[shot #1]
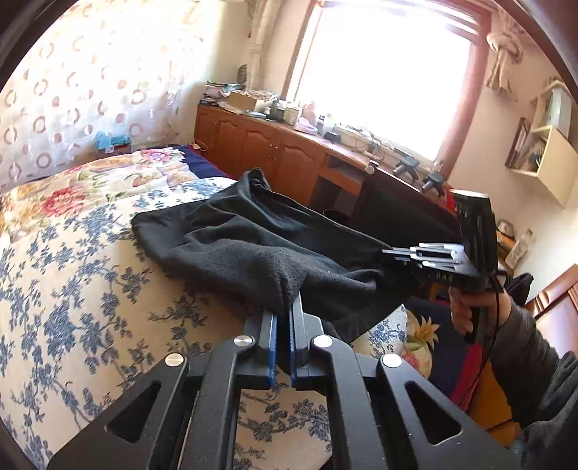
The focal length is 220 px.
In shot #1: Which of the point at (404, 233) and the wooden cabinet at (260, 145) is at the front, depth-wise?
The point at (404, 233)
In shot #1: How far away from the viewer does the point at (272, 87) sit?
Approximately 1.74 m
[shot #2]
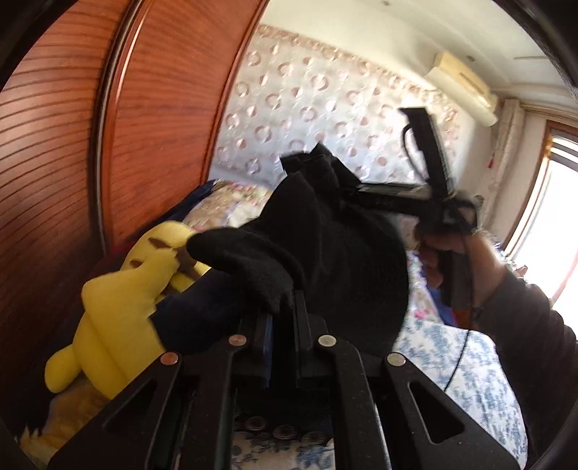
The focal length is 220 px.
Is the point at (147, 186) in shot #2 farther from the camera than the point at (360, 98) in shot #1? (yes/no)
No
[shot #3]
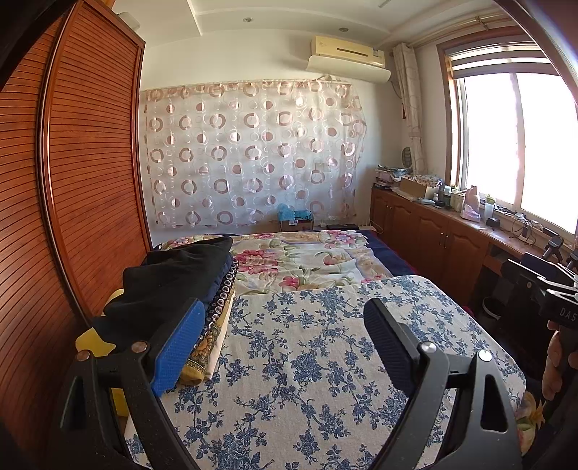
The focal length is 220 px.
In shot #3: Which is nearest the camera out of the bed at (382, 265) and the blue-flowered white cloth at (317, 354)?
The blue-flowered white cloth
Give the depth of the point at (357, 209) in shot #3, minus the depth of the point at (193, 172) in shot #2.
1.40 m
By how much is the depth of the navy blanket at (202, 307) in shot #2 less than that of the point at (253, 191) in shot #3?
2.01 m
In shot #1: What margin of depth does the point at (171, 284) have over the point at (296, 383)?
Approximately 0.17 m
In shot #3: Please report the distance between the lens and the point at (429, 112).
Approximately 1.63 m
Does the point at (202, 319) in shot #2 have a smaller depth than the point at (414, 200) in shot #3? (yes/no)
Yes
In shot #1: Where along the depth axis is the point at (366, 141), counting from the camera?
Approximately 1.42 m
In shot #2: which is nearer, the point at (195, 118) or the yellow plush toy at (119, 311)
The yellow plush toy at (119, 311)
